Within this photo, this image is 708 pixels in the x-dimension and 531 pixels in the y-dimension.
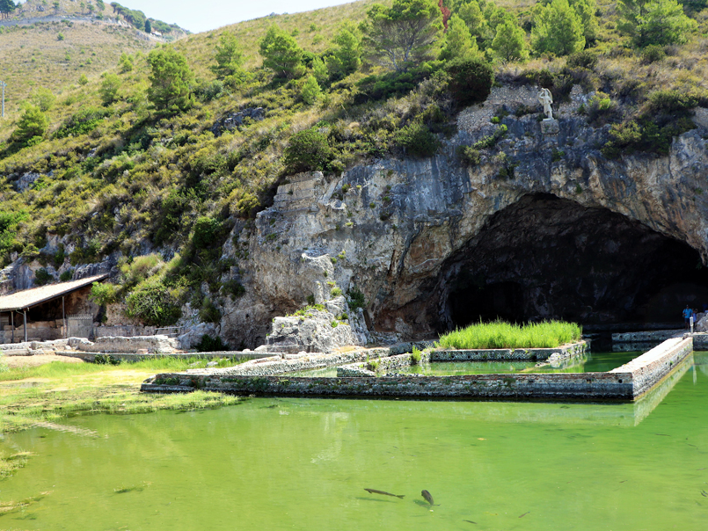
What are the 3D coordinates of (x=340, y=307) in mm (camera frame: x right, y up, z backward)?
(-499, -1580, -22977)

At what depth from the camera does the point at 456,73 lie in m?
27.1

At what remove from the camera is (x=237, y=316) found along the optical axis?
2446cm

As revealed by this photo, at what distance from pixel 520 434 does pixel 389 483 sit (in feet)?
9.51

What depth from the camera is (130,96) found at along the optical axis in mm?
50079

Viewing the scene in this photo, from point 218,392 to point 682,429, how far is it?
999 centimetres

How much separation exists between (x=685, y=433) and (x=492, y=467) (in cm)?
315

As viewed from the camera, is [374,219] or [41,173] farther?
[41,173]

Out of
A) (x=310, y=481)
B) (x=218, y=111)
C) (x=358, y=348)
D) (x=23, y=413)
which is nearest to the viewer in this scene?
(x=310, y=481)

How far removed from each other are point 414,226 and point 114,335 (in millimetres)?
13712

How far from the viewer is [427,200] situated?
2510 cm

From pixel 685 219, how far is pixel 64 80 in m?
70.4

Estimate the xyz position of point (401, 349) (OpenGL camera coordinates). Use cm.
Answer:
(176, -310, -2245)

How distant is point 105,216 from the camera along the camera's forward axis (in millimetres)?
32248

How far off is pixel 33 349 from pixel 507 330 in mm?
18215

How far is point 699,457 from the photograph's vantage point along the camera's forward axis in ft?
23.6

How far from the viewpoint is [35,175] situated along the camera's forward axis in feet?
134

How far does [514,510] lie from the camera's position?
5.76 m

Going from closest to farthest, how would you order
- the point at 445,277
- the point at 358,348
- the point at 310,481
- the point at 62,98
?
the point at 310,481, the point at 358,348, the point at 445,277, the point at 62,98

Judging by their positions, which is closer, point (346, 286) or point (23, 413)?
point (23, 413)

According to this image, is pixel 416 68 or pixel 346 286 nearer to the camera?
pixel 346 286

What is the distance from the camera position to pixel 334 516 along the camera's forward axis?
229 inches

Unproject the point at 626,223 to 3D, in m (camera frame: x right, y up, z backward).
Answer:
(13.49, 2.07, -29.91)
